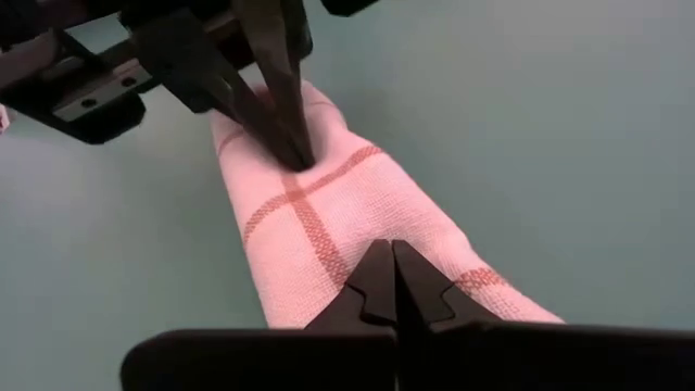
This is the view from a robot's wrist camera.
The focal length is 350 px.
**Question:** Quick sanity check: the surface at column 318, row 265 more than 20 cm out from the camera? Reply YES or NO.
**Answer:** NO.

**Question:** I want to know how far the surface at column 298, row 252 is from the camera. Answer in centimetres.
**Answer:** 11.7 cm.

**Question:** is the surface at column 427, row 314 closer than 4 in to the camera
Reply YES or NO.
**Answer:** YES.

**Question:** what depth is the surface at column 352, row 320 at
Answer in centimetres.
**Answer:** 6.0 cm.

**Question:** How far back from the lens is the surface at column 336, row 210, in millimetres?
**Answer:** 123 mm.

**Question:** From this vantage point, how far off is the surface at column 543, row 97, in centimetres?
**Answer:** 18.0 cm.

